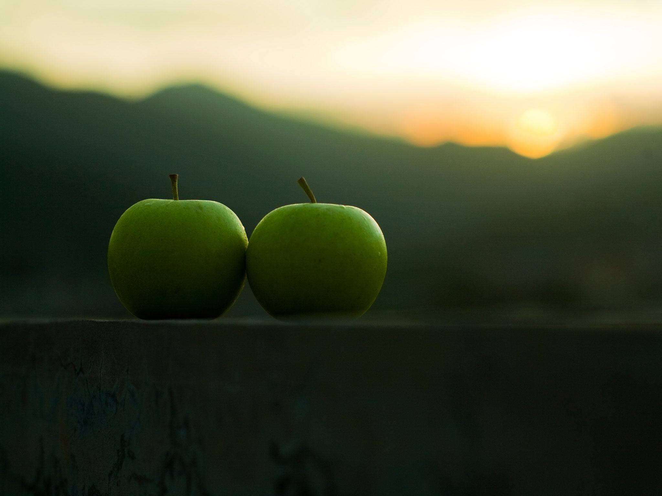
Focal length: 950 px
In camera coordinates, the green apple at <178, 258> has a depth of fifty-one centimetres.
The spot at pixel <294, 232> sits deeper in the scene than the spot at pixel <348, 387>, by eleven centimetres.
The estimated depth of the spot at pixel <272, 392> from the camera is forty centimetres.
